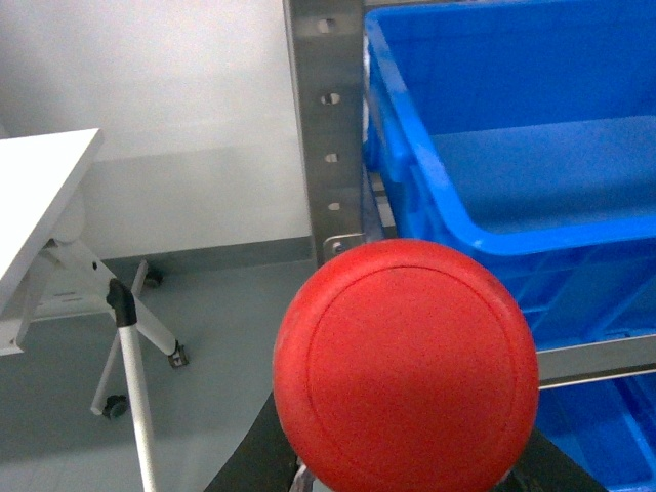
Q1. Is the red button at pixel (x=405, y=374) in excess of 10 cm from the lens?
A1. no

Q2. Depth reading at the spot at (x=435, y=157)? Report lengths in centimeters. Tell me briefly.
A2. 26.7 cm or so.

Q3. If you measured straight from the red button at pixel (x=405, y=374) to the spot at (x=595, y=36) with a ruler, what would you get? Report lengths in centimeters. Tell me briefly.
A3. Roughly 54.9 cm in a straight line.

Q4. Looking at this photo, is the spot at (x=623, y=136) or the spot at (x=178, y=343) farther from where the picture was taken? Tell me briefly.
A4. I'd go with the spot at (x=178, y=343).

Q5. Of the spot at (x=418, y=316) and the spot at (x=595, y=36), which lies nearer to the camera? Tell me briefly.
A5. That's the spot at (x=418, y=316).

